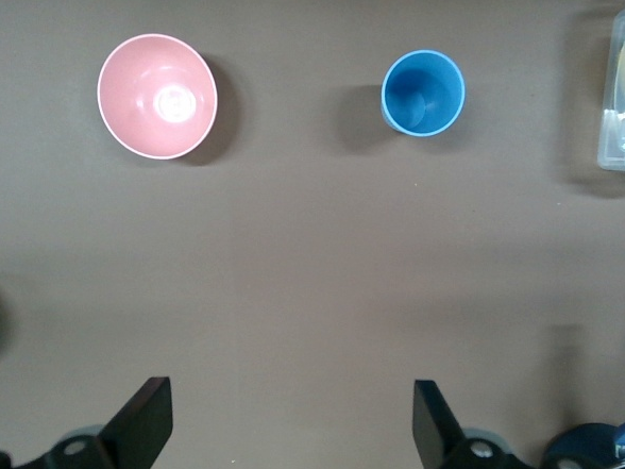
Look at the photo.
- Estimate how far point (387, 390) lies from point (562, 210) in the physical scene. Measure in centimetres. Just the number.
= 33.8
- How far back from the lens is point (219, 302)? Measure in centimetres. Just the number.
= 55.8
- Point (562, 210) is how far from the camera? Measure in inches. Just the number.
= 20.6
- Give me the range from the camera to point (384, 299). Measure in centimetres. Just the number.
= 55.0
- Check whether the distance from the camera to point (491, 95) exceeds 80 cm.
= Nope
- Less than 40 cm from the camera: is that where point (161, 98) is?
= Nope
